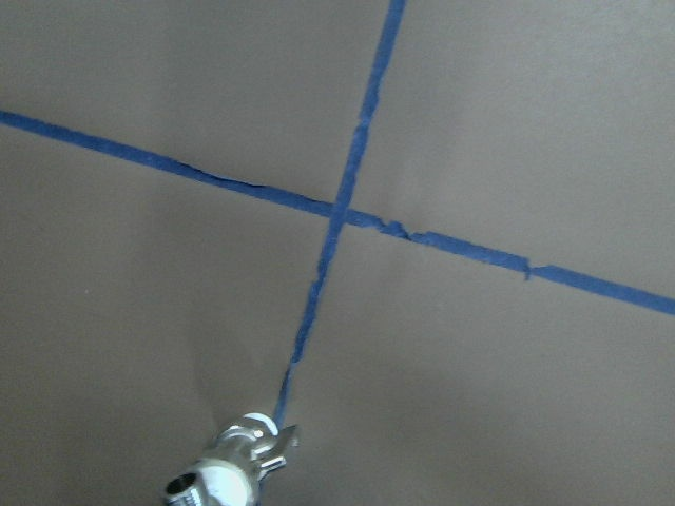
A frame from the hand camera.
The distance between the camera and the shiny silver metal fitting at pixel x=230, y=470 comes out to 9.9 in.
